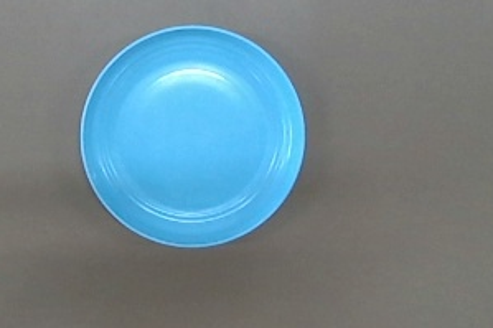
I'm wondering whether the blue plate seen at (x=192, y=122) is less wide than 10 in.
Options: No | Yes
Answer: Yes
